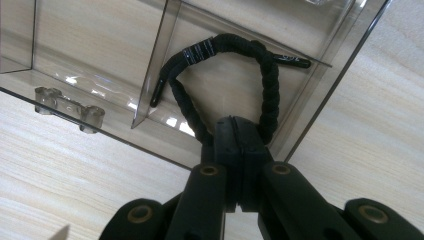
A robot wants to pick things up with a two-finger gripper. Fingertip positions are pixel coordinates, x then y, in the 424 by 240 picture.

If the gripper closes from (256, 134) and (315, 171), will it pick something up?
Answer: Yes

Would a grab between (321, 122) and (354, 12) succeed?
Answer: No

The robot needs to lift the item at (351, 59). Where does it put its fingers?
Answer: [[296, 64], [371, 85]]

